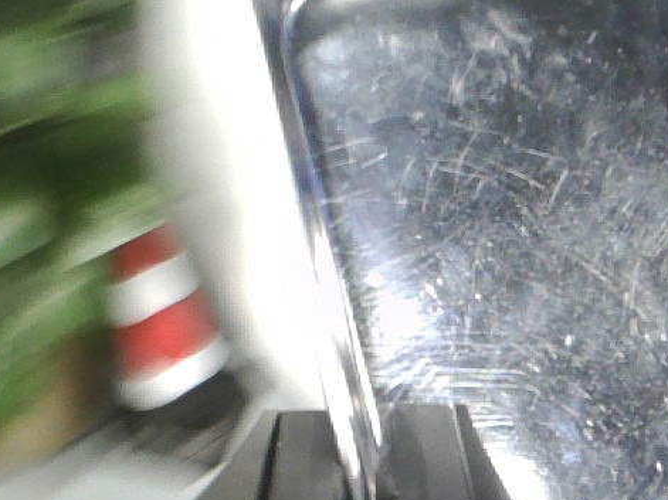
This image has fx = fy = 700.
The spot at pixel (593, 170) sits 197mm from the camera.
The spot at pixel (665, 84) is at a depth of 204mm.
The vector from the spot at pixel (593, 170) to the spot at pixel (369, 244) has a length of 69mm.
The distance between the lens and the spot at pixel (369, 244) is 182mm.
